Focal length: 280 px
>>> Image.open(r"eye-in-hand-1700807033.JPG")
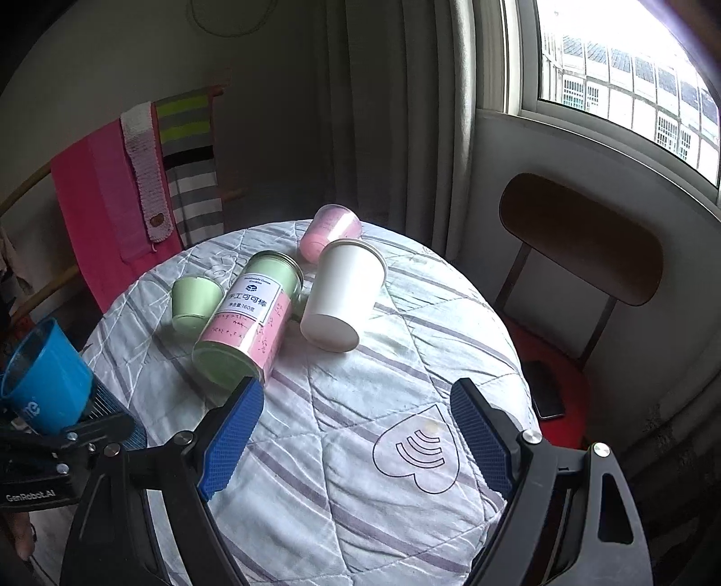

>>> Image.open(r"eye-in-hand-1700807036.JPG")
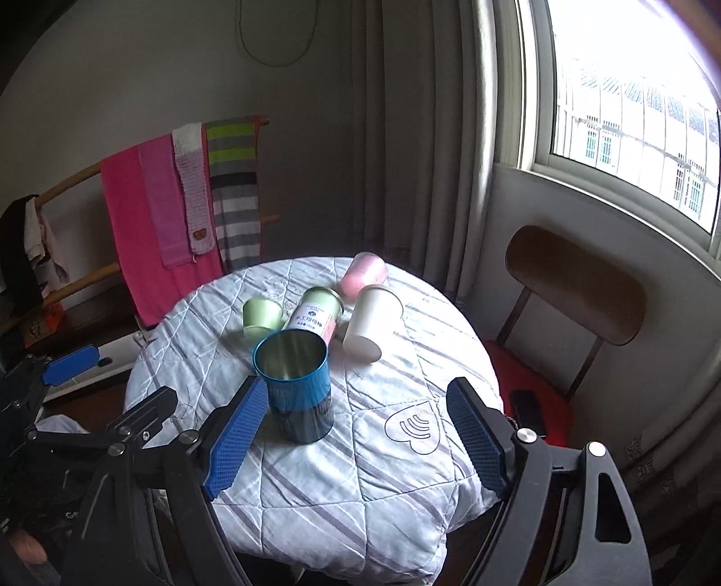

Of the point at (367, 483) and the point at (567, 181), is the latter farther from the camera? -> Yes
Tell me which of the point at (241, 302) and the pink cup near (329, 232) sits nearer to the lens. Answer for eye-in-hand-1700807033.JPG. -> The point at (241, 302)
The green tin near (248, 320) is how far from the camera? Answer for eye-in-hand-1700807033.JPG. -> 201 millimeters
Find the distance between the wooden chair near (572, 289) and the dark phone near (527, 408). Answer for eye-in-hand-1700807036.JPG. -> 325 millimeters
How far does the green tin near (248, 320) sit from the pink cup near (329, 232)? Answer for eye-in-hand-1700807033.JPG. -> 172 millimeters
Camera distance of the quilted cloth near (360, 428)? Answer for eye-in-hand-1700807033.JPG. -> 189 millimeters
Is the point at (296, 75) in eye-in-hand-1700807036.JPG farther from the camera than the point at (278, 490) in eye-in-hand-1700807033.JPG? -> Yes
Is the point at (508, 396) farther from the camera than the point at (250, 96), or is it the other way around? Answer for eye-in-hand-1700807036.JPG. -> The point at (250, 96)
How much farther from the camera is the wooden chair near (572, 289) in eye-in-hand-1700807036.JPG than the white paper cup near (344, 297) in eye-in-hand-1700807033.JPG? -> 320 millimeters
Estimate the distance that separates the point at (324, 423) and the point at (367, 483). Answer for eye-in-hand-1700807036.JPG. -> 74 millimeters
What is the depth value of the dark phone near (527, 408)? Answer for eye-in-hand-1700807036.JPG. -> 570 millimeters
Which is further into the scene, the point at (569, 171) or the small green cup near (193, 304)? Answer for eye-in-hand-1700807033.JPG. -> The point at (569, 171)
